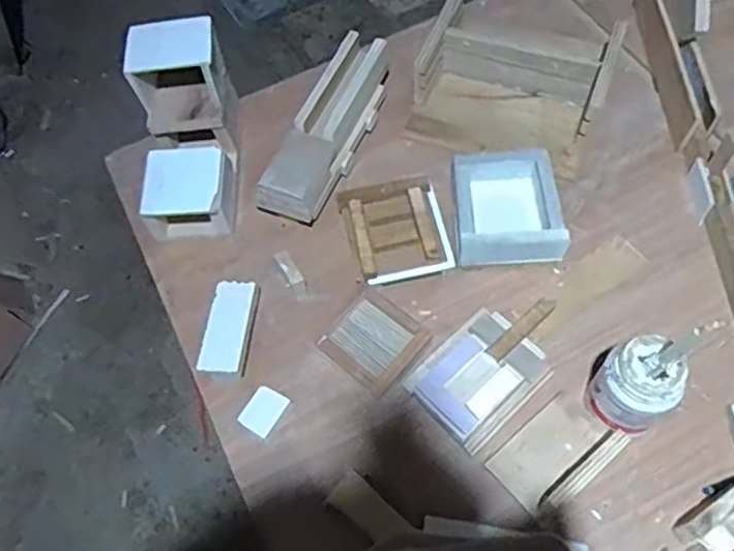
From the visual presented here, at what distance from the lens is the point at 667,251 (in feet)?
2.789

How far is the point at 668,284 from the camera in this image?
0.828 metres

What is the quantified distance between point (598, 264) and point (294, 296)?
39.2cm

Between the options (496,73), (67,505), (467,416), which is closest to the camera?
(467,416)

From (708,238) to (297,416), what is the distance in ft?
1.859

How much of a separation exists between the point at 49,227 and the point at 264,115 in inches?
35.56

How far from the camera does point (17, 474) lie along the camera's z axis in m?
1.426

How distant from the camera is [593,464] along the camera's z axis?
0.672m

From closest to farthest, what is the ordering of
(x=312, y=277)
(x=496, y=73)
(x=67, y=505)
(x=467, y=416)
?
(x=467, y=416)
(x=312, y=277)
(x=496, y=73)
(x=67, y=505)

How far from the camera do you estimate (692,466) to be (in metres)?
0.725

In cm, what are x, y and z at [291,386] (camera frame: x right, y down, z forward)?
(-9.1, 13.4, 79.6)

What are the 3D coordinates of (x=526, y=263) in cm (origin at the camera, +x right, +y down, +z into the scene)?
(20.2, -1.5, 83.6)

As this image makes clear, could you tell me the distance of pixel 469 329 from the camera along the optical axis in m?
0.784

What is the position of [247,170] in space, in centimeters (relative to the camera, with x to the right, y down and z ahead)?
(-17.6, -15.5, 97.6)

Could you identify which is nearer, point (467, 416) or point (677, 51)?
point (467, 416)

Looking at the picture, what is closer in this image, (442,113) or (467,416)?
(467,416)

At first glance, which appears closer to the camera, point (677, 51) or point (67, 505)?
point (677, 51)

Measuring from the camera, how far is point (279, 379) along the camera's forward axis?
0.803 m

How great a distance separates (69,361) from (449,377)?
113.5 centimetres

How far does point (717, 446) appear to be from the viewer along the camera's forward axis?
28.72 inches

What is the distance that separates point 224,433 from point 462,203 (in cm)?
41.1

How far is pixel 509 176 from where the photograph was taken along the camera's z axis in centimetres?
87.7

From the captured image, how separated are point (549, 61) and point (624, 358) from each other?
459mm
